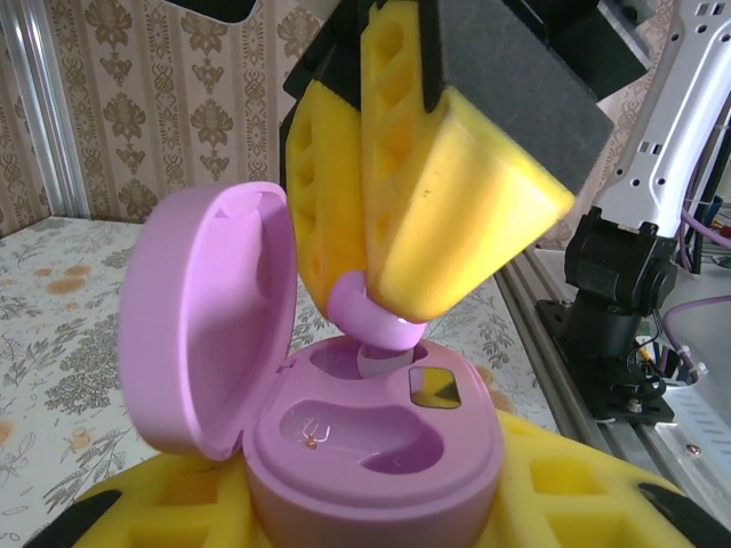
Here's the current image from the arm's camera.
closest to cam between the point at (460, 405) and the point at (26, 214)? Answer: the point at (460, 405)
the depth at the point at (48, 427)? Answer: 33.4 cm
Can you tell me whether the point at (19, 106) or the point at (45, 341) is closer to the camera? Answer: the point at (45, 341)
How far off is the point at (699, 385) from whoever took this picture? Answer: 44.1 cm
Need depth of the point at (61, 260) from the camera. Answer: 58.2 cm
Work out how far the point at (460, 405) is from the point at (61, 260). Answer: 66.4 cm
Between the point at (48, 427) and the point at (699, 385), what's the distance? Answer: 58.4 cm
